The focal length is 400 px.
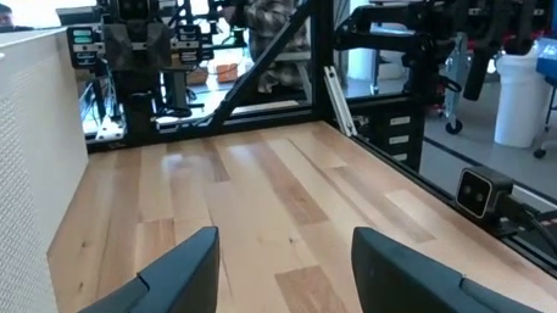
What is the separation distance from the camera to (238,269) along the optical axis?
1.121ft

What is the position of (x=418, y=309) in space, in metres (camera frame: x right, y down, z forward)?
(0.026, 0.028, 0.072)

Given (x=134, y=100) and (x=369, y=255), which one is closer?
(x=369, y=255)

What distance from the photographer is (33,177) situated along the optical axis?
392mm

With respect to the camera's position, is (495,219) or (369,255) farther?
(495,219)

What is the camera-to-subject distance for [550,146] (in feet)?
7.76

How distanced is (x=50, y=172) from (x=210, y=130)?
29.2 centimetres

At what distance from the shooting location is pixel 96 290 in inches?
12.97

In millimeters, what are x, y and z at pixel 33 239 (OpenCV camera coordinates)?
(-184, 62, 280)

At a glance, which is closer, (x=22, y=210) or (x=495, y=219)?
(x=22, y=210)

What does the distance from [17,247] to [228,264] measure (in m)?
0.17

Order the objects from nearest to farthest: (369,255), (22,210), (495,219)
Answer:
(369,255), (22,210), (495,219)

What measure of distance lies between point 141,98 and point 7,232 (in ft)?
1.52

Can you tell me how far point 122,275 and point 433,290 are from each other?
1.110 ft

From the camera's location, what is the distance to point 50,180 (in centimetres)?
44.7

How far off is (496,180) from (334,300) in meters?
0.23

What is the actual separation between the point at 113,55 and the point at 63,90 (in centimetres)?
9.9

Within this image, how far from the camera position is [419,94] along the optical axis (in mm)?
867

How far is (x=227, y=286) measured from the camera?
32.1 cm

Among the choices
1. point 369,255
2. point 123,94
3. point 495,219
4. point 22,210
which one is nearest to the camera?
point 369,255

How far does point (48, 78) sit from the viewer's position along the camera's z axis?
18.85 inches

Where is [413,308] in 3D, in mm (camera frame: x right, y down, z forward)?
(25, 29, 74)

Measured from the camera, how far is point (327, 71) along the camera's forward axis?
786mm
